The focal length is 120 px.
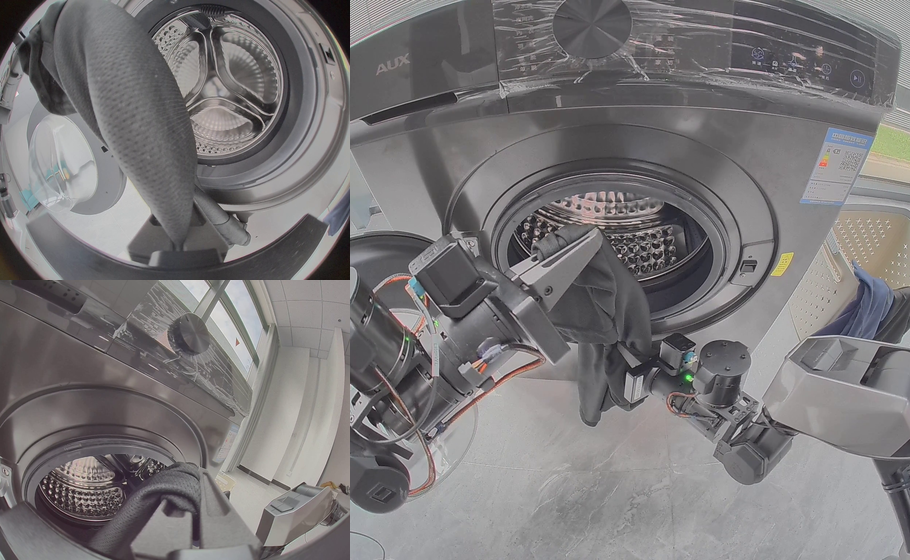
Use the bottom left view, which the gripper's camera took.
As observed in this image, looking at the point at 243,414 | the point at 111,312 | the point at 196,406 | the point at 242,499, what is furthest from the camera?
the point at 242,499

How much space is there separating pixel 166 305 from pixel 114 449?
202mm

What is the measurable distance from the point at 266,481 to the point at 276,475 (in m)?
0.25

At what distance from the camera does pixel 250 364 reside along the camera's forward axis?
1.65 m

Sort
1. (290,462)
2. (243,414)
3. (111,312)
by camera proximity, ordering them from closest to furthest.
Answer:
1. (111,312)
2. (243,414)
3. (290,462)

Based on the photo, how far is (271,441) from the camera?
5.806ft

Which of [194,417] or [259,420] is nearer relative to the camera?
[194,417]

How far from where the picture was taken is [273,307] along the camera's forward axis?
1.04m

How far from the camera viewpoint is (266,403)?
1885mm

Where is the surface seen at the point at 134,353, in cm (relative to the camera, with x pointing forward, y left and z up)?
(12.5, 4.8, 7.3)

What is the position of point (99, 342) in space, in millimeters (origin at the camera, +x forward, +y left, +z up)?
(103, 80, 74)

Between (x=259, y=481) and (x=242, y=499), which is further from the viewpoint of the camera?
(x=259, y=481)

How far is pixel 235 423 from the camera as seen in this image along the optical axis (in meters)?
0.32

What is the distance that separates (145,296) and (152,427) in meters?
0.18

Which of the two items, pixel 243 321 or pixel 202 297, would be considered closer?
pixel 202 297

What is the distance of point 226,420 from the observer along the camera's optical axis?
28.4 cm

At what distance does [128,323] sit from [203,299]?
1.30 meters

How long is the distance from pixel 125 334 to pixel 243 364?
6.334 feet

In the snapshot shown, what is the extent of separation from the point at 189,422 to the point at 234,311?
5.267 feet

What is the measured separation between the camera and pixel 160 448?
207mm

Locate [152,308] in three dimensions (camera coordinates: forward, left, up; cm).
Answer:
(11.1, 3.1, 12.8)

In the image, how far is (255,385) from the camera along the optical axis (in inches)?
62.23

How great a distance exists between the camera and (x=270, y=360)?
1564mm
